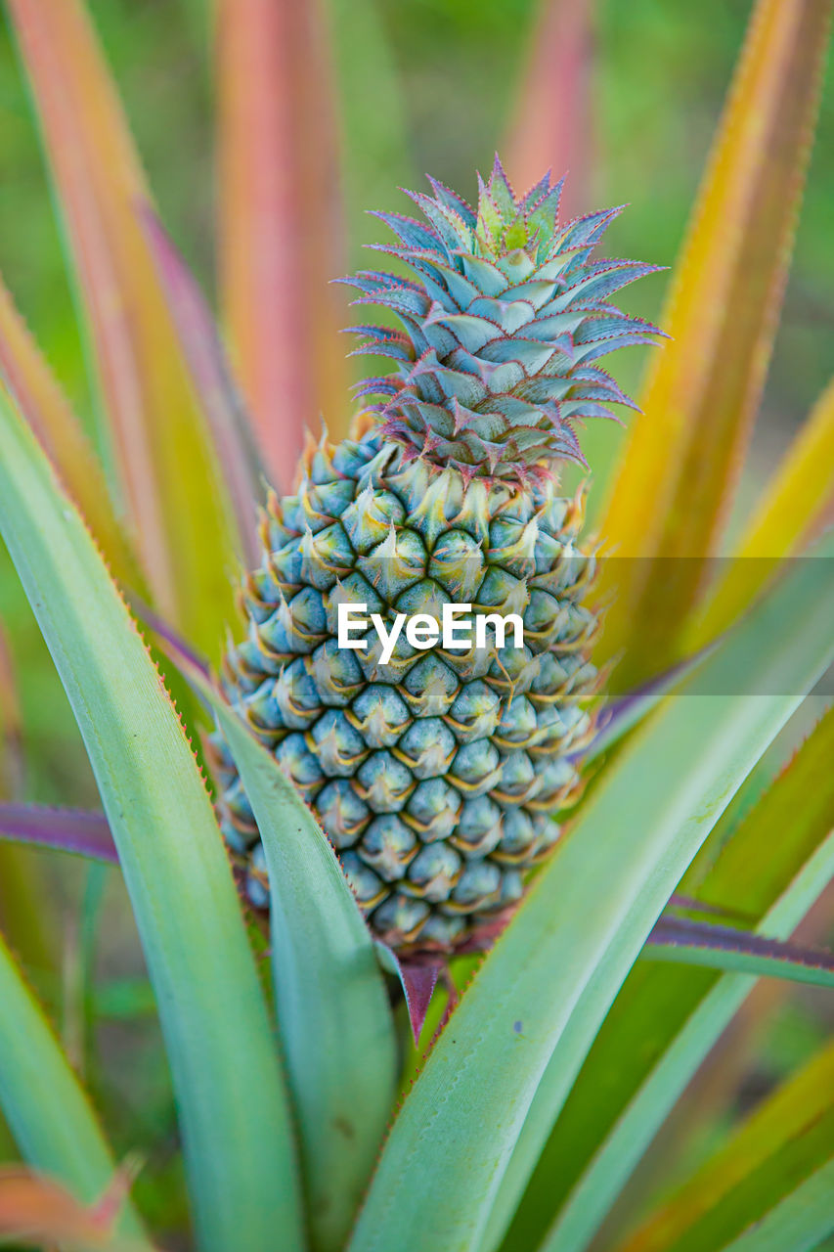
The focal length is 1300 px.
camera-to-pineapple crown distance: 38 centimetres
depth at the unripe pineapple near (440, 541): 38 centimetres
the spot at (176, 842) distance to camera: 36 centimetres
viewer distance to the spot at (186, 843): 36 centimetres
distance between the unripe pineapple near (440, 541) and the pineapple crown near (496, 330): 6 centimetres
